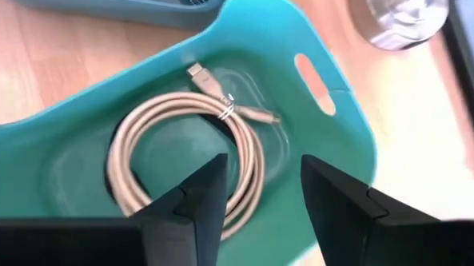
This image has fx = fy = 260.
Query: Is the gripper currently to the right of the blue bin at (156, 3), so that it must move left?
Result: Yes.
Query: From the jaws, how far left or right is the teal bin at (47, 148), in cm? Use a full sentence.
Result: The off-center distance of the teal bin at (47, 148) from the gripper centerline is 18 cm left.
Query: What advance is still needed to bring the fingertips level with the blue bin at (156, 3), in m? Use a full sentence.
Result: In the pointing direction, the distance still to close between the jaws and the blue bin at (156, 3) is 0.14 m.
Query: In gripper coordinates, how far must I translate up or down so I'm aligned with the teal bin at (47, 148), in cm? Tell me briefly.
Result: Move 5 cm down.
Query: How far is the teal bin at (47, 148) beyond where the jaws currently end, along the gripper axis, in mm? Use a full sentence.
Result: Only counting the approach direction, the teal bin at (47, 148) is forward of the fingertip plane by 107 mm.
